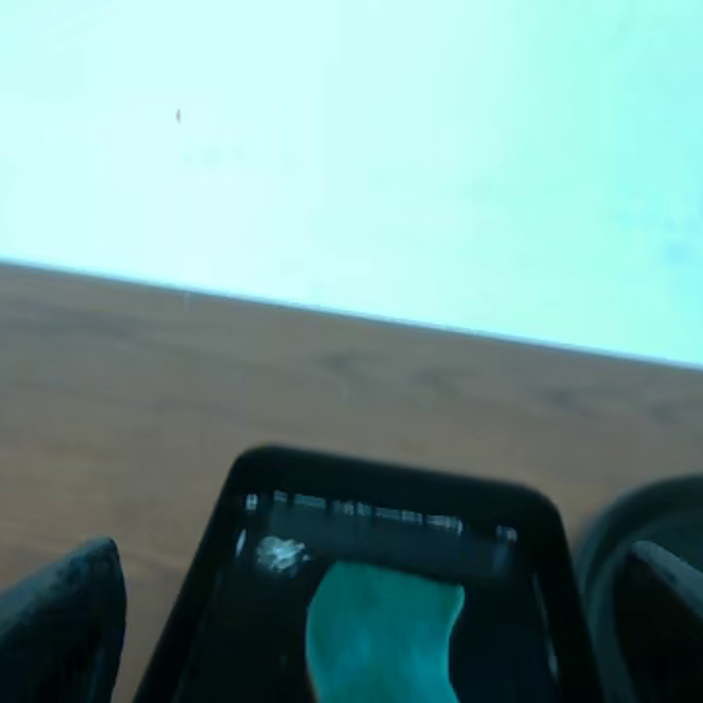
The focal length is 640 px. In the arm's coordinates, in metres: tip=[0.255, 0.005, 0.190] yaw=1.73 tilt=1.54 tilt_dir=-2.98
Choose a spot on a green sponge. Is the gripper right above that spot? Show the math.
Green sponge: at (381, 614)
Spot straight below the gripper: below the image
Gap right in the image ~ 0.030 m
Gap up in the image ~ 0.133 m
Image right, in the arm's axes = (cos(yaw), sin(yaw)) = (cos(1.73), sin(1.73)) = (-0.159, 0.987)
Image up, in the arm's axes = (-sin(yaw), cos(yaw)) = (-0.987, -0.159)
Move = gap right * image right + gap up * image up = 0.030 * (-0.159, 0.987) + 0.133 * (-0.987, -0.159) = (-0.136, 0.008) m
New position = tip + move = (0.255, 0.005) + (-0.136, 0.008) = (0.119, 0.013) m
Length of the move = sqrt((-0.136)**2 + 0.008**2) = 0.136 m
Lined up (within 0.02 m)? 0.136 >= 0.02, so no
